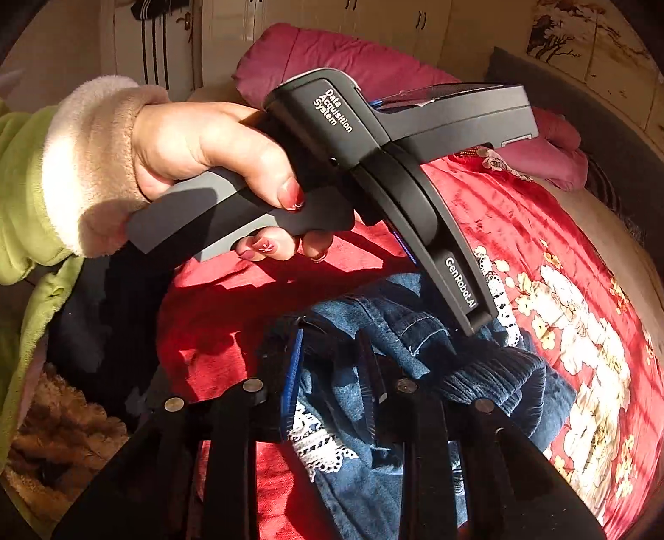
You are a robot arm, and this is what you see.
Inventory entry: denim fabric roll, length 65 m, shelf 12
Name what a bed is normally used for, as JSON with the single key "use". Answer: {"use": "sleeping or resting"}
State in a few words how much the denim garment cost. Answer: Can't tell from the photo.
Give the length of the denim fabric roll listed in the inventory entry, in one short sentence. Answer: The denim fabric roll is 65 m long.
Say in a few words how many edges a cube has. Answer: Twelve edges.
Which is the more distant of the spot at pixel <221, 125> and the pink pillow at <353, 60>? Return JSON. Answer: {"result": "pink pillow at <353, 60>"}
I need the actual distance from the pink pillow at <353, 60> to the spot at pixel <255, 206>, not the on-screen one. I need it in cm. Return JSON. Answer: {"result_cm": 56.2}
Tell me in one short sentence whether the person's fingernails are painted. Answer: Yes, the person's fingernails are painted red.
